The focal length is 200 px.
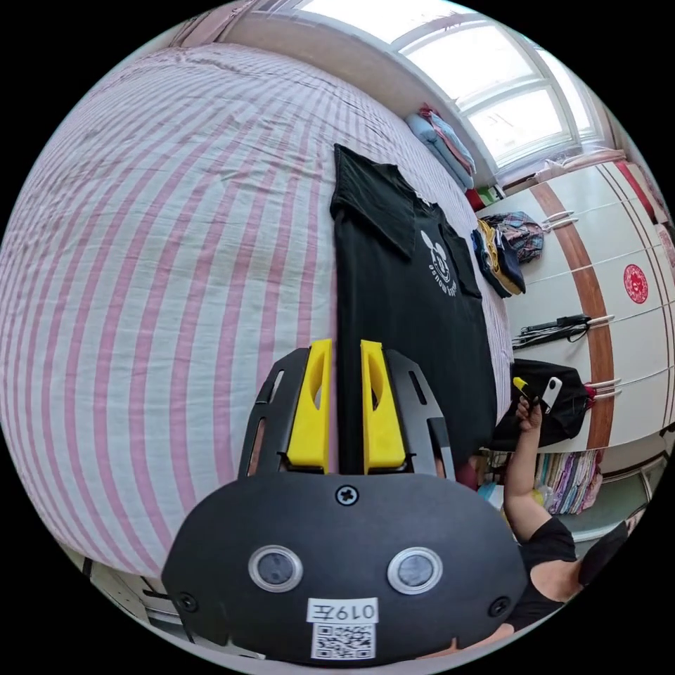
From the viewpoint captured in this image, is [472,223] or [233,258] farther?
[472,223]

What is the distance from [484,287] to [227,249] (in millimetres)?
897

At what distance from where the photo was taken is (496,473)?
4.241 feet

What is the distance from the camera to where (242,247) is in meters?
0.173

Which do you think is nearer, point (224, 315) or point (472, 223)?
point (224, 315)

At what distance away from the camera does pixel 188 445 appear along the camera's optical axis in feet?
0.372

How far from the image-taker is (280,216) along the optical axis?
204mm

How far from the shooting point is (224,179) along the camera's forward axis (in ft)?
0.532

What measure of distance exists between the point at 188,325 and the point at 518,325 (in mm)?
1979

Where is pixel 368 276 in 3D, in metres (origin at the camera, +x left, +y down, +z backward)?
(-0.037, -0.087, -0.259)

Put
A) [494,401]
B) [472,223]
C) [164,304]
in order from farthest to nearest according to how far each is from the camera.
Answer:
[472,223] → [494,401] → [164,304]

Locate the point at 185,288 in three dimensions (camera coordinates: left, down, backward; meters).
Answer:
(0.134, -0.045, -0.136)

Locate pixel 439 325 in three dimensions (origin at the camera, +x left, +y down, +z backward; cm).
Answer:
(-18.9, -3.1, -34.9)

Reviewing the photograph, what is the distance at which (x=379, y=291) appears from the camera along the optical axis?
0.267 metres

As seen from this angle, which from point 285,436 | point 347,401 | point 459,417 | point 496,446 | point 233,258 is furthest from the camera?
point 496,446

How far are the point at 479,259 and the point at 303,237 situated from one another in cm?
88.4

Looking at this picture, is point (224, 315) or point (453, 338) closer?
point (224, 315)

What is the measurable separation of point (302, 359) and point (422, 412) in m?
0.064

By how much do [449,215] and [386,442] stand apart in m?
0.869

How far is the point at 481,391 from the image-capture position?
0.433 meters

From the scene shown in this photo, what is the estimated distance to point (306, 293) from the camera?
20.8 cm

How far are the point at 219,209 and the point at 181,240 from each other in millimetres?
55

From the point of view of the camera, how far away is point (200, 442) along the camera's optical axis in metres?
0.120
